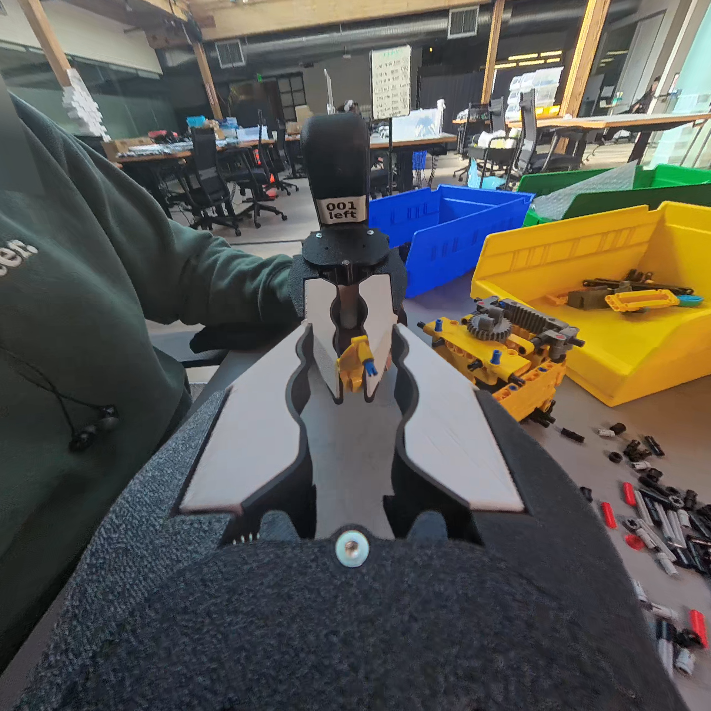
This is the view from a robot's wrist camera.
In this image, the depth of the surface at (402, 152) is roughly 100.5 inches.
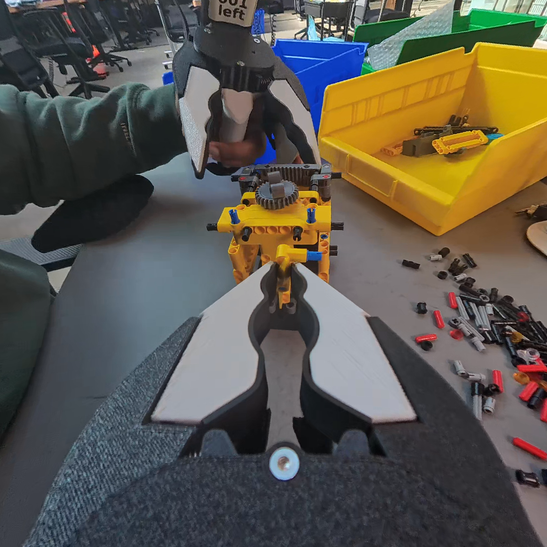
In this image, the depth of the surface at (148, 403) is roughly 2.6 inches.
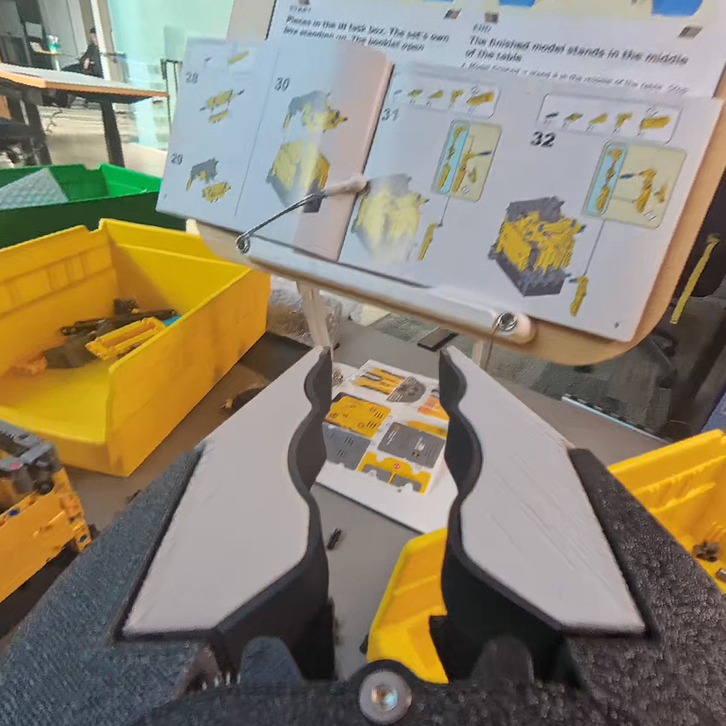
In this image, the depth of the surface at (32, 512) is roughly 9.5 inches.
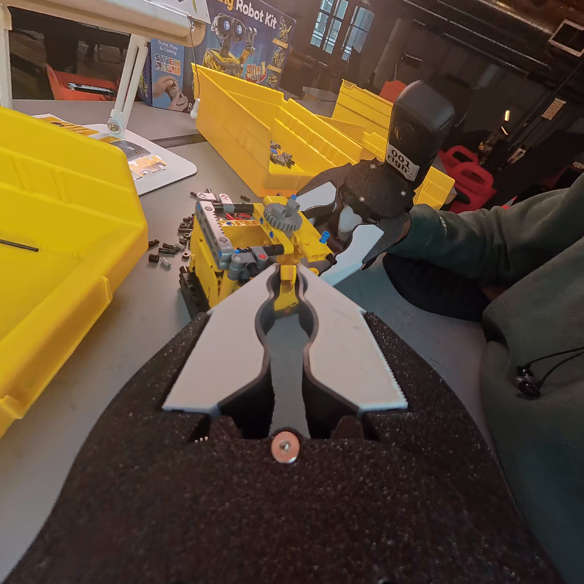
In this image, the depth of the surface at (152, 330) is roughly 7.7 inches.
